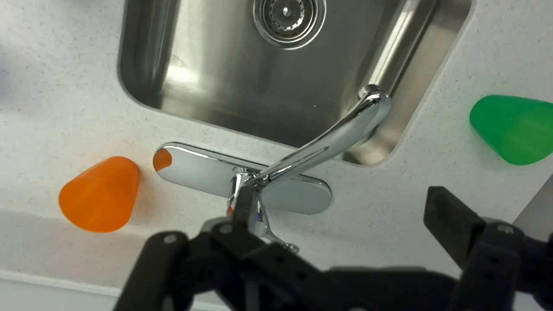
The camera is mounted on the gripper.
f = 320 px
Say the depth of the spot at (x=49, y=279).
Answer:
38.3 centimetres.
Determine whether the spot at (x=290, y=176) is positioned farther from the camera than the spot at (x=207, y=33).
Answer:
No.
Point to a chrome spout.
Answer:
(x=325, y=148)
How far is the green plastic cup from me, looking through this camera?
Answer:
35.5 centimetres.
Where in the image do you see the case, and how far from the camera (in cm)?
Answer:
Not found.
